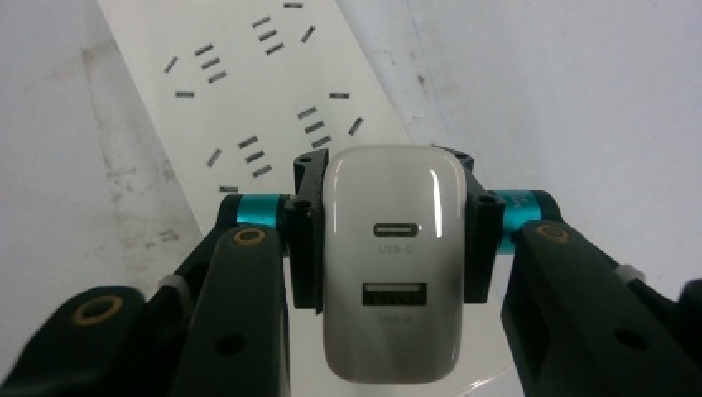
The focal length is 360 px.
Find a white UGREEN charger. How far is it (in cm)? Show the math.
Location: (393, 197)
Endpoints: (325, 264), (462, 264)
Span in pixels = 462 − 325 = 137 px
True span ≈ 3.3 cm
Depth = focal length × true span ÷ span in pixels = 360 × 3.3 ÷ 137 = 8.7 cm
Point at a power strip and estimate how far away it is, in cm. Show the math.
Location: (259, 88)
Endpoints: (152, 117), (348, 29)
Span in pixels = √((348 − 152)² + (117 − 29)²) = 215 px
True span ≈ 8.4 cm
Depth = focal length × true span ÷ span in pixels = 360 × 8.4 ÷ 215 = 14.1 cm
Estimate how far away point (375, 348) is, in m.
0.088
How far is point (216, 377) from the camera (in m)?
0.046
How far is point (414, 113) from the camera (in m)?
0.167
